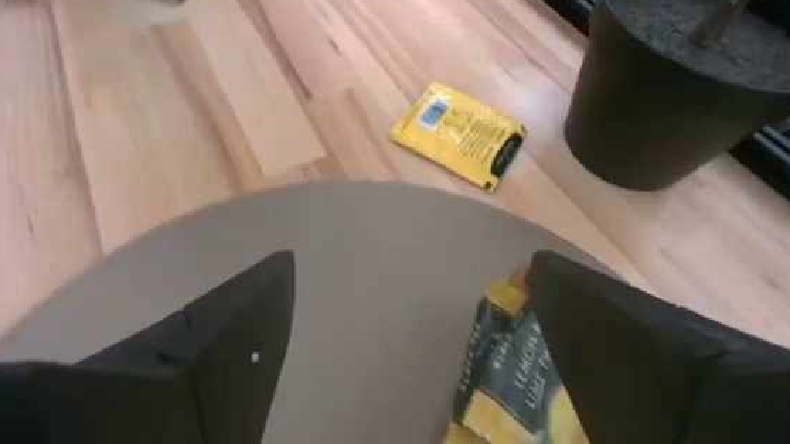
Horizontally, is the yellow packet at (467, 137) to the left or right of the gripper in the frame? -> right
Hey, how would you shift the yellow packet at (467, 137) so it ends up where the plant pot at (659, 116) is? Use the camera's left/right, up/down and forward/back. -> right 8.6 cm, up 0.4 cm, back 6.3 cm
